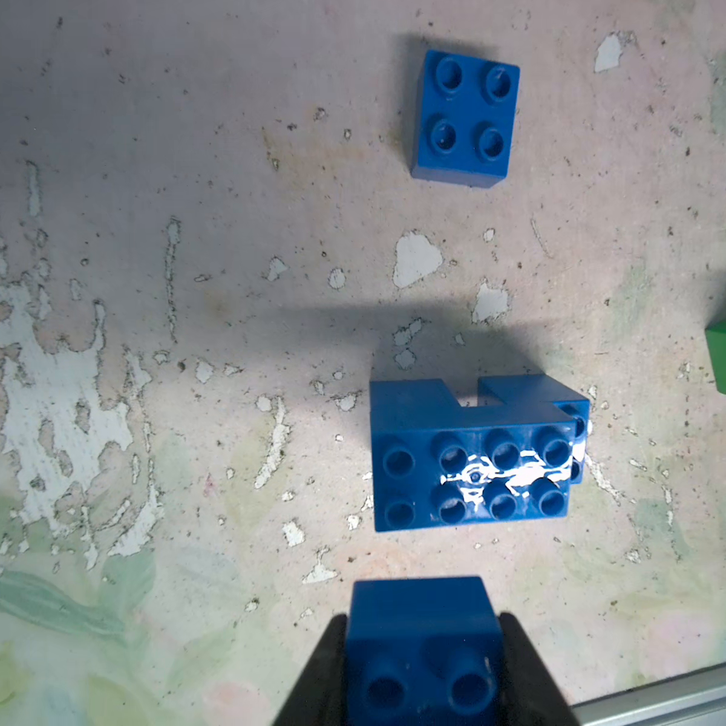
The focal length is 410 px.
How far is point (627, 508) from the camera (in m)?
0.206
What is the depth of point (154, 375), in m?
0.158
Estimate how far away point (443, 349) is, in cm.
17.1
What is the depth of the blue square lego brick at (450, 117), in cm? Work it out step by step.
Actual size ≈ 3.2 cm
Edge pixels: (416, 113), (513, 126)
Size in pixels = √((513 − 416)² + (126 − 113)²) = 98 px
Distance = focal length × actual size ÷ size in pixels = 410 × 3.2 ÷ 98 = 13.4 cm
